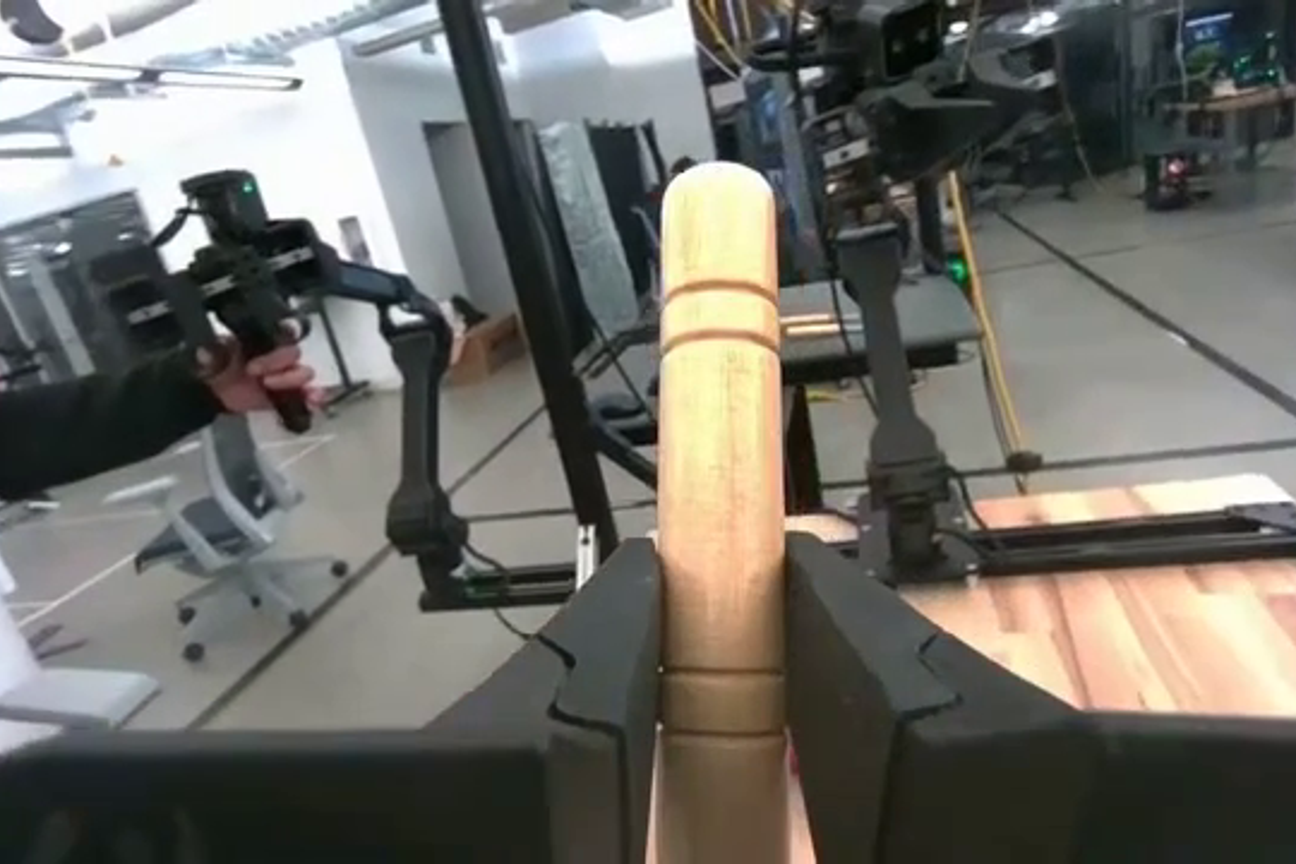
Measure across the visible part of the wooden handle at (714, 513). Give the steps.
Actual size ~ 1.5 cm
Edge pixels: (659, 514), (781, 513)
Size in pixels = sqrt((781 - 659)**2 + (514 - 513)**2) = 122 px
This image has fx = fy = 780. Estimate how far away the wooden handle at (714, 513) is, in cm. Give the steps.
Depth = focal length * actual size / size in pixels = 780 * 1.5 / 122 = 9.6 cm
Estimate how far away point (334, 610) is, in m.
2.981
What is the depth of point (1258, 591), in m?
0.726
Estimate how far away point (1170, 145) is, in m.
5.856
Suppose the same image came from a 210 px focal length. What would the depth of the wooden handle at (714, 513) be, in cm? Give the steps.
Depth = focal length * actual size / size in pixels = 210 * 1.5 / 122 = 2.6 cm
